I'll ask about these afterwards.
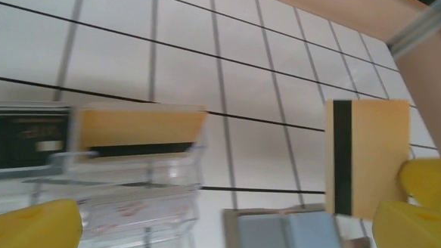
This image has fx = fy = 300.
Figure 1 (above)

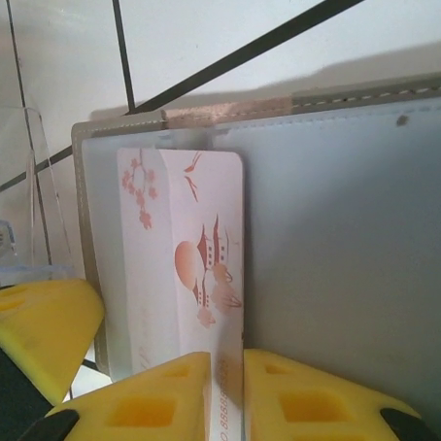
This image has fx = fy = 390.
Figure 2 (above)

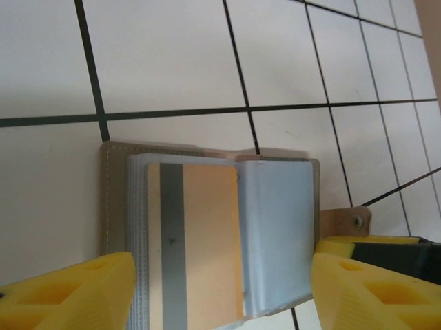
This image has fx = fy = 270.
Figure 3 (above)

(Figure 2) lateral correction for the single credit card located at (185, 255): Left by 1 cm
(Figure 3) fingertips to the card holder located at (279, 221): 9 cm
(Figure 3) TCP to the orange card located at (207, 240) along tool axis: 4 cm
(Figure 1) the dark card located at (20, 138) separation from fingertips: 16 cm
